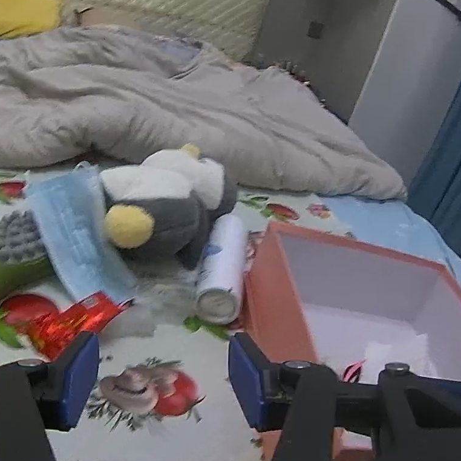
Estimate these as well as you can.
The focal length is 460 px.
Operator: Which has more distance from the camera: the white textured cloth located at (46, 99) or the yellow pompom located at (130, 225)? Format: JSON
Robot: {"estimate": "white textured cloth"}
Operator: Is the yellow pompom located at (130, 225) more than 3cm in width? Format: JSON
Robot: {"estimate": true}
